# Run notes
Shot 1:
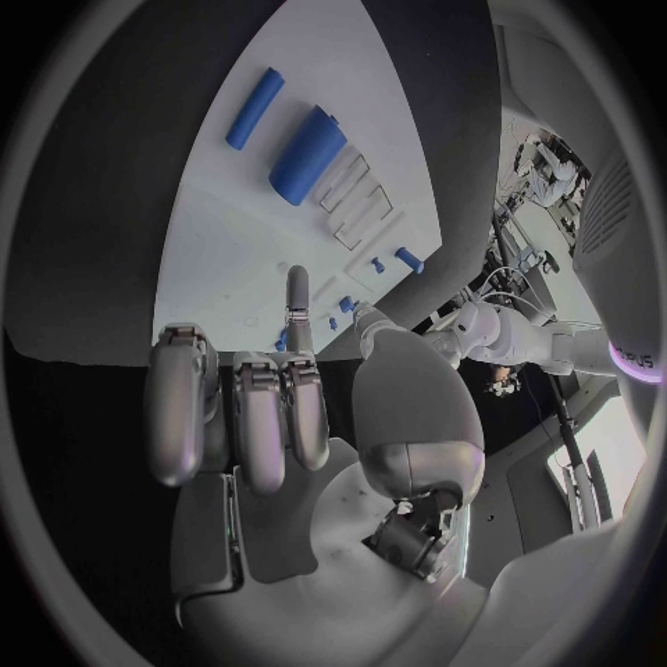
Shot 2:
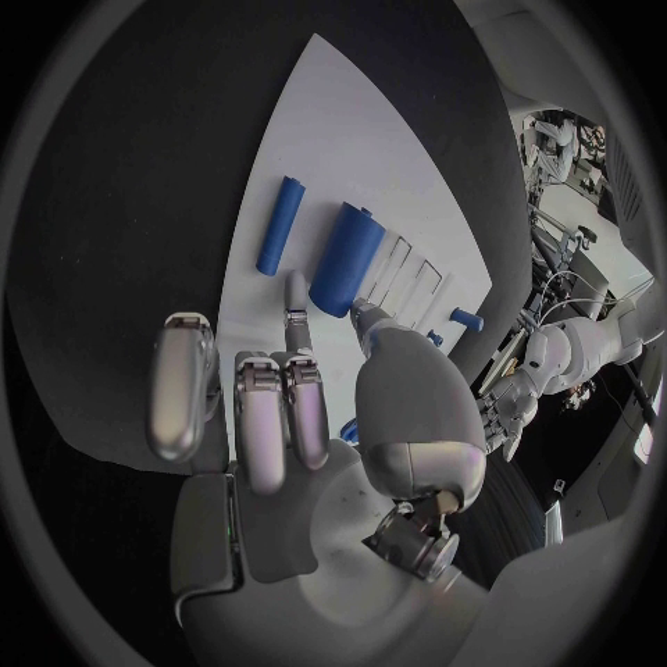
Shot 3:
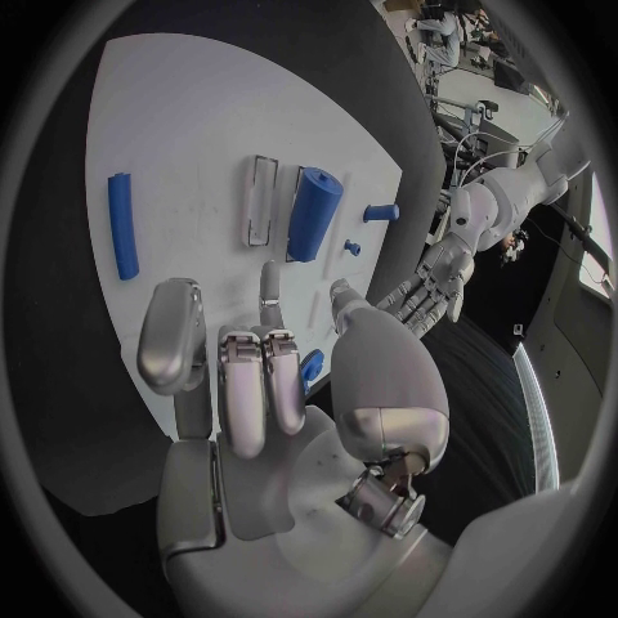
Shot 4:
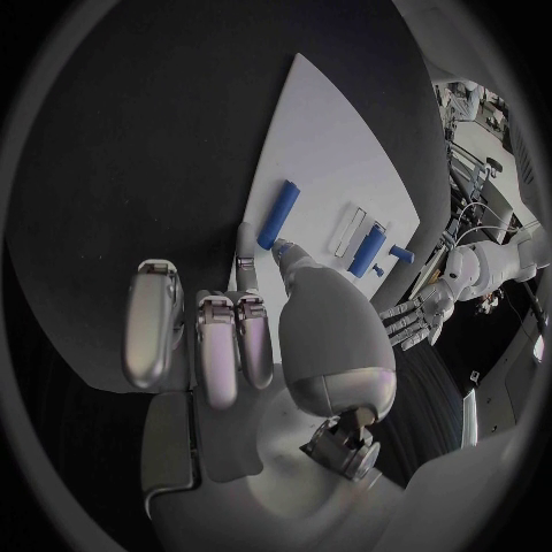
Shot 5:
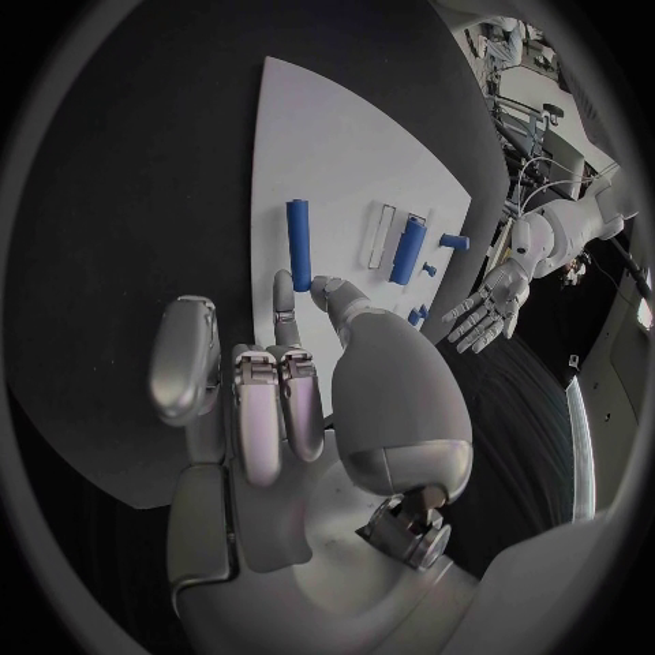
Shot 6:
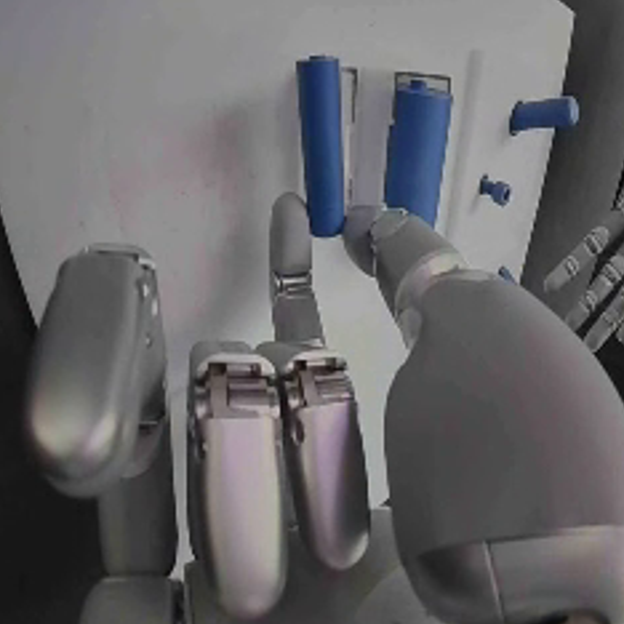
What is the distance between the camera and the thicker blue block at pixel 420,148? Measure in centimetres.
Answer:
approx. 14.2 centimetres
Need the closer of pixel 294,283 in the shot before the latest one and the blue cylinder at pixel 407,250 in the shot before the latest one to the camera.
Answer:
pixel 294,283 in the shot before the latest one
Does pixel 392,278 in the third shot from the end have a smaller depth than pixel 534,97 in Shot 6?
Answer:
no
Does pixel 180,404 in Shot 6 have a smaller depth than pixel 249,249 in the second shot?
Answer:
no
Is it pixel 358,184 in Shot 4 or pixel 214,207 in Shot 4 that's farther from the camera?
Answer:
pixel 358,184 in Shot 4
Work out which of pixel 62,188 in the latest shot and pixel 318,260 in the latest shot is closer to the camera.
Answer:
pixel 62,188 in the latest shot
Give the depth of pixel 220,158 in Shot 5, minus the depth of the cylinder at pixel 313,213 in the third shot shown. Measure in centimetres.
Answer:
-4.1 centimetres
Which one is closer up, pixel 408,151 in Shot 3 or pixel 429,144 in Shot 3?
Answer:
pixel 408,151 in Shot 3
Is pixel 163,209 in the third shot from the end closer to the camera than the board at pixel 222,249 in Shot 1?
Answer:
yes
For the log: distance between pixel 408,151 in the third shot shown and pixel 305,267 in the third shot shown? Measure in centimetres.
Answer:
approx. 28.4 centimetres
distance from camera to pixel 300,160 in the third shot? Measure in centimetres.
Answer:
approx. 13.1 centimetres
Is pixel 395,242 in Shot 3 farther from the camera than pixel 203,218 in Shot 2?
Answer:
yes
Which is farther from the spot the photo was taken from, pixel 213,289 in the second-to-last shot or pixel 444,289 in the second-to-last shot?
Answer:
pixel 444,289 in the second-to-last shot
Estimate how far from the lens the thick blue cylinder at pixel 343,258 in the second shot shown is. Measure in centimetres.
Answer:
approx. 11.2 centimetres
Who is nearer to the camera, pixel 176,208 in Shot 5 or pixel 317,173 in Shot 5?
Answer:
pixel 176,208 in Shot 5
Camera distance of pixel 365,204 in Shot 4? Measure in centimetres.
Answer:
approx. 16.4 centimetres
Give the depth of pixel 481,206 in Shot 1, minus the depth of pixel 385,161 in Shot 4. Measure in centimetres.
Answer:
13.4 centimetres
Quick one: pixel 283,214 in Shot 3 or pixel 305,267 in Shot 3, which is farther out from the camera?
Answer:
pixel 305,267 in Shot 3
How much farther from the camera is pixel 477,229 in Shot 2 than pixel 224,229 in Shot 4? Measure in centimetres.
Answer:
6.0 centimetres
